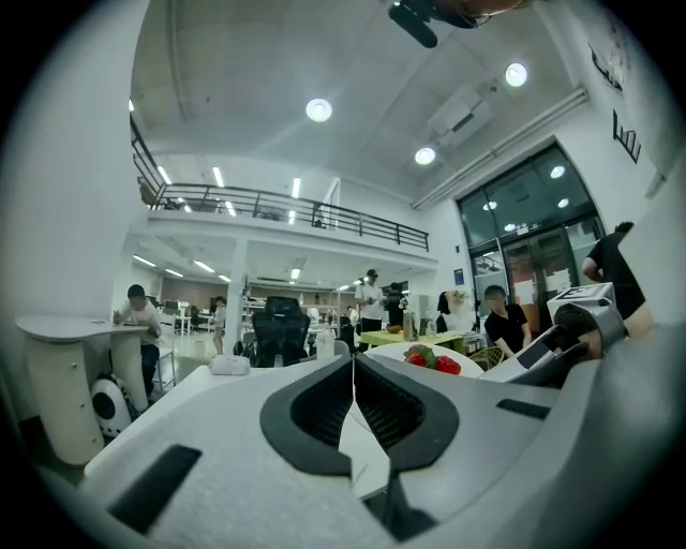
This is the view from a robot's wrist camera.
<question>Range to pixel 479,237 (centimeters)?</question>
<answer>399 centimeters</answer>
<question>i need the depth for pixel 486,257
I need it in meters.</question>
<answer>3.82 meters</answer>
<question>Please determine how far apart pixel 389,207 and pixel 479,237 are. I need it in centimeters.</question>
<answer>300 centimeters</answer>
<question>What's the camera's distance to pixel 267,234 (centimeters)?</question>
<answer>312 centimeters</answer>
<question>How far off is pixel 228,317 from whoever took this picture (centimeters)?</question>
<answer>248 centimeters</answer>
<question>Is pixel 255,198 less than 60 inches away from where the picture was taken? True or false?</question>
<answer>false</answer>
